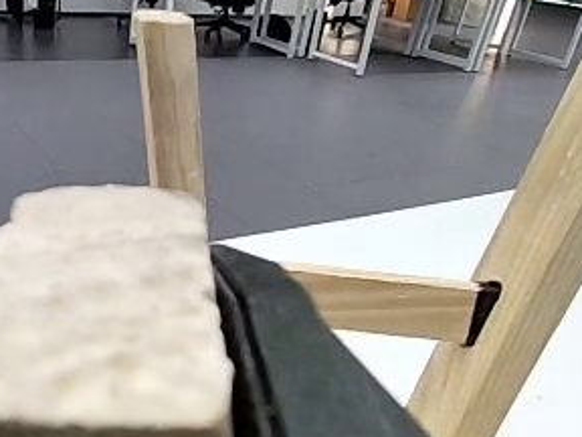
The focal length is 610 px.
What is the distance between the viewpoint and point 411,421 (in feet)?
0.204

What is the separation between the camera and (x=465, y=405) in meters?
0.211

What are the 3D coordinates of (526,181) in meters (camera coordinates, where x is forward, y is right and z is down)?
(0.203, 0.069, -0.011)

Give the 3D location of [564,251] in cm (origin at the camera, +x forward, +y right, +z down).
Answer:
(19.4, 7.6, 1.0)

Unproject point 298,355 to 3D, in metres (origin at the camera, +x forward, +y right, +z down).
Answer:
(0.066, 0.001, 0.015)

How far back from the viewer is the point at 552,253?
0.194 meters

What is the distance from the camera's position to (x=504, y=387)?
21.1 cm

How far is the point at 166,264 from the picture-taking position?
0.070 meters

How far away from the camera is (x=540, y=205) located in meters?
0.197

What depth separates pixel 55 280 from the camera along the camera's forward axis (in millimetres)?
65

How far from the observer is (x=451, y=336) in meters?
0.207

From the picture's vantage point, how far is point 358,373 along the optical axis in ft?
0.216
